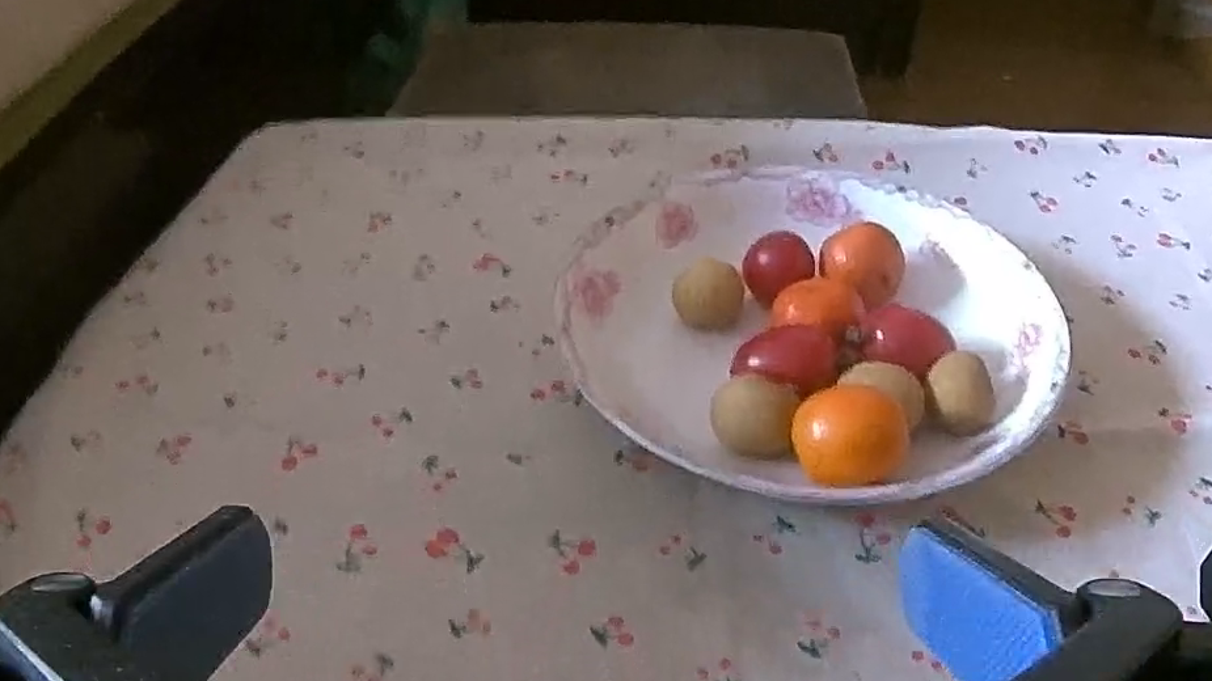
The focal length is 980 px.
If only a small patch of counter is free, is the white flowered plate at (649, 375) the better one to put there rather than the tangerine at (853, 428)? Answer in JSON.

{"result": "no"}

Suppose the robot's fingers can barely span the white flowered plate at (649, 375). Would they span the tangerine at (853, 428)? Answer in JSON.

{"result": "yes"}

